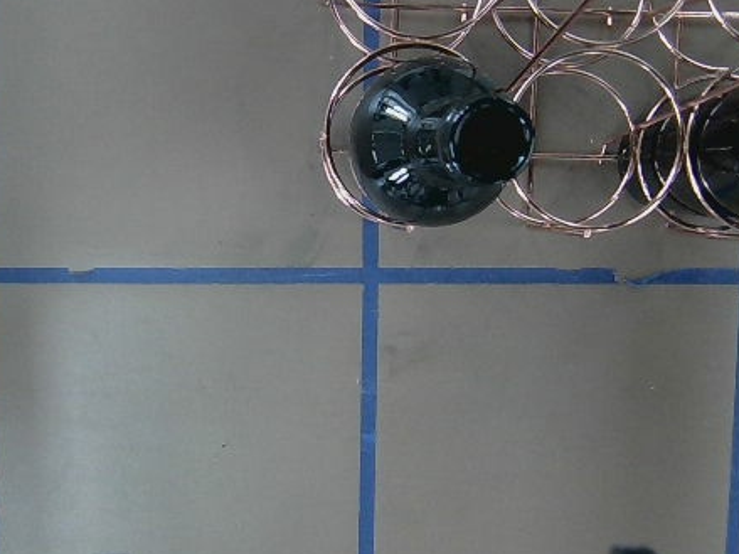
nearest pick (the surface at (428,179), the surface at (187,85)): surface at (428,179)
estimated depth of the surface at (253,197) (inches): 19.0
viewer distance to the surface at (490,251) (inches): 19.5
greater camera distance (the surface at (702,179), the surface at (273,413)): surface at (273,413)
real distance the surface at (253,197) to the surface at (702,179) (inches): 9.8
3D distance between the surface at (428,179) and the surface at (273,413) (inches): 9.3
